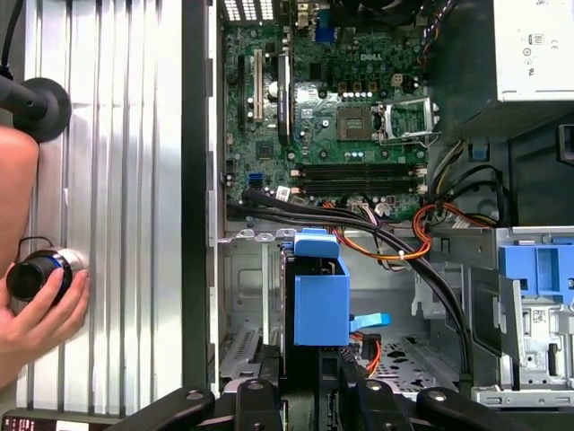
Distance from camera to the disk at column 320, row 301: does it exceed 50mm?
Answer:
yes
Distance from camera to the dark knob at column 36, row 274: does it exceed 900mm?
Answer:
no
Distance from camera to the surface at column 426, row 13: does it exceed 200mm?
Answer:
yes
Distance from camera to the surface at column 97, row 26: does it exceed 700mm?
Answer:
no
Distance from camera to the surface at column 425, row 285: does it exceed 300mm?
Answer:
yes
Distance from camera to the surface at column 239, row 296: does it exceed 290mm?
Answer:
yes
